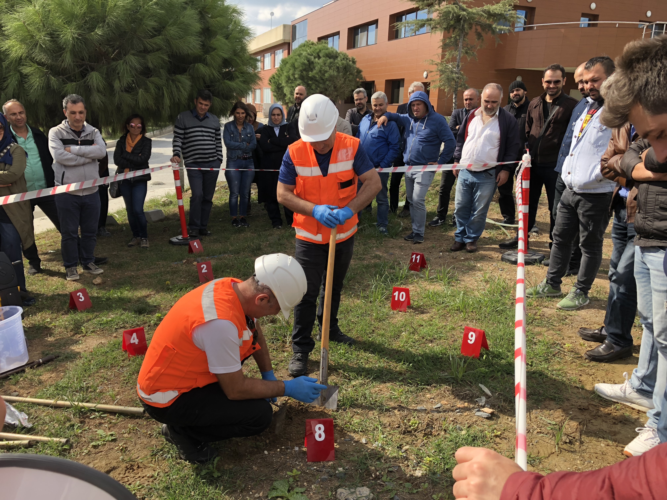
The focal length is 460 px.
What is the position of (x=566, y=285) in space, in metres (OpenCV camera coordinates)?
(2.62, 0.40, 5.15)

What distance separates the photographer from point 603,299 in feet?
15.8

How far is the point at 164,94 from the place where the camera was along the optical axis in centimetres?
671

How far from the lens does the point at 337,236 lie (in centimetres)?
348

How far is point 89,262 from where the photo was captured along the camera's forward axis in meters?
5.99

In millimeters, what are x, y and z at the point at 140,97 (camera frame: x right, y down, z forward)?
(-2718, -2154, 6457)

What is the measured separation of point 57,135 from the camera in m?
5.37

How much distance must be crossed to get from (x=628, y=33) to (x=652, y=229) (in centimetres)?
2261

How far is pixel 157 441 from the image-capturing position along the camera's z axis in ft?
9.62

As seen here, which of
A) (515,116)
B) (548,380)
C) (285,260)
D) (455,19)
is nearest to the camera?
(285,260)

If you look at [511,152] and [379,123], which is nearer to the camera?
[511,152]

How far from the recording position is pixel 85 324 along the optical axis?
14.9ft

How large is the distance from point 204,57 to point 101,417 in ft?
19.0

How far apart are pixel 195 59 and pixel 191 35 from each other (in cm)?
41

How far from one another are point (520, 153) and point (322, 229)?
432 cm

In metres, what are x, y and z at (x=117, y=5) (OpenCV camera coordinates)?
(-2.85, -3.23, 6.05)

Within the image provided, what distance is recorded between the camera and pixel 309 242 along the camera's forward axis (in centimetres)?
356

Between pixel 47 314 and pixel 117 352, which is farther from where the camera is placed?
pixel 47 314

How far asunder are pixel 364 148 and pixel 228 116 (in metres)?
2.83

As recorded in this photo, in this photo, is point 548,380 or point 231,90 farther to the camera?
point 231,90

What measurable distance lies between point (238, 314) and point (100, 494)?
123cm

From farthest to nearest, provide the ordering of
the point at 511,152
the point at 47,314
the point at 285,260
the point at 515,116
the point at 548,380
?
the point at 515,116 → the point at 511,152 → the point at 47,314 → the point at 548,380 → the point at 285,260

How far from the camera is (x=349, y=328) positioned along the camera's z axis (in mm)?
4297
